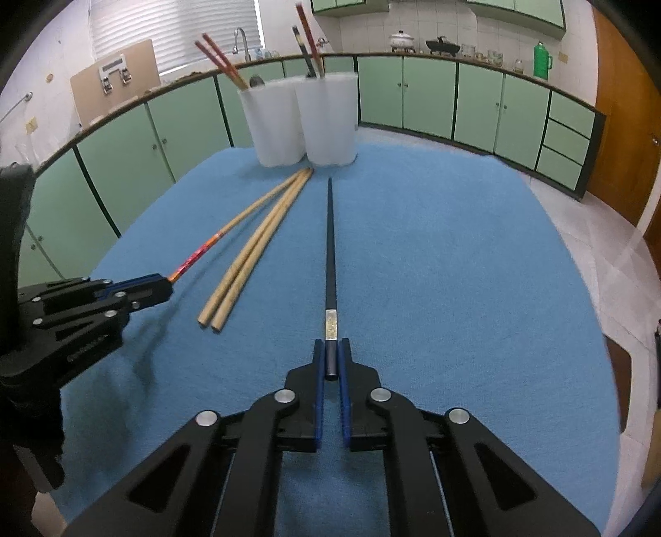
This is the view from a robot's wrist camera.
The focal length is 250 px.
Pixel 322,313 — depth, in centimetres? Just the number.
16.3
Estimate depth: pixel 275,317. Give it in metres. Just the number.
0.164
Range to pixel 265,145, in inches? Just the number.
12.0
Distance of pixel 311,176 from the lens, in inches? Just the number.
11.8
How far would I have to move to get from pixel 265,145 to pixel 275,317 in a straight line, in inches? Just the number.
10.2
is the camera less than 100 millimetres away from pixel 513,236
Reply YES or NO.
NO
